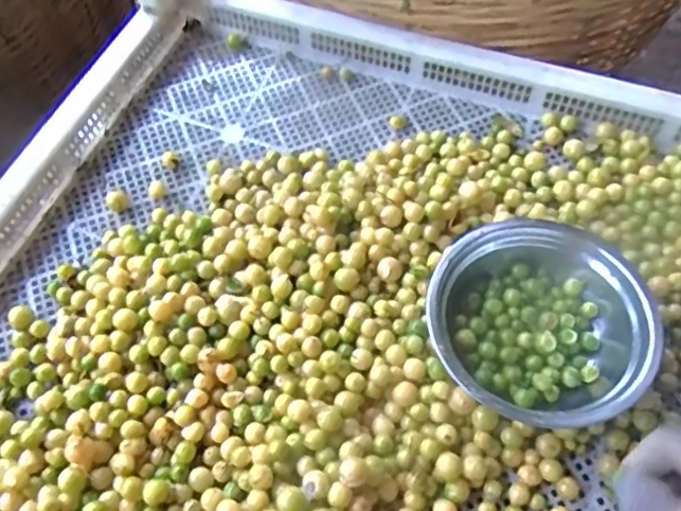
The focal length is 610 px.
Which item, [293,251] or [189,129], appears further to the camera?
[189,129]

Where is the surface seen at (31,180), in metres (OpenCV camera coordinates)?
(-0.263, -0.064, 0.522)

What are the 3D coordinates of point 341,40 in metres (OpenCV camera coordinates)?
(0.001, -0.219, 0.623)

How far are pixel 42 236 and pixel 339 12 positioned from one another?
0.355 m

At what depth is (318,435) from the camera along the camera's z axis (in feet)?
1.361

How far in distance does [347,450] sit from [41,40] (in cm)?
61.7

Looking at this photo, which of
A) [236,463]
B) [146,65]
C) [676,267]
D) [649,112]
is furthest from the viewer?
[146,65]

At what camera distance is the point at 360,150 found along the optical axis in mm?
577

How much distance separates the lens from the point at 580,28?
23.24 inches

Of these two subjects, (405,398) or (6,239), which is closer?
(405,398)

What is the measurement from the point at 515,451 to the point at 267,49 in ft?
1.521

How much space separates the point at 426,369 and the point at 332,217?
5.85 inches

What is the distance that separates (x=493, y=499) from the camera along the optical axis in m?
0.411

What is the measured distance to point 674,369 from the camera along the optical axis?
0.448 metres

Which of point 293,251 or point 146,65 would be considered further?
point 146,65

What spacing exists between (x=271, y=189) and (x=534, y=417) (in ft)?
0.954

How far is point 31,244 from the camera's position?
0.527 metres

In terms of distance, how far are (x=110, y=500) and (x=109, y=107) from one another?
366 mm

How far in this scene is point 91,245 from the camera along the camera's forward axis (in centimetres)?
52.7

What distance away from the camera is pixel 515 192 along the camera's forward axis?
52.4cm

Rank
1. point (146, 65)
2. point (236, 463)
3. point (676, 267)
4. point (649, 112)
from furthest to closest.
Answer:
1. point (146, 65)
2. point (649, 112)
3. point (676, 267)
4. point (236, 463)

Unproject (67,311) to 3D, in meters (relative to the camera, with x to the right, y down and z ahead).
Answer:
(-0.218, 0.044, 0.489)

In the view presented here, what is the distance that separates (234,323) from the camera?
0.468 metres
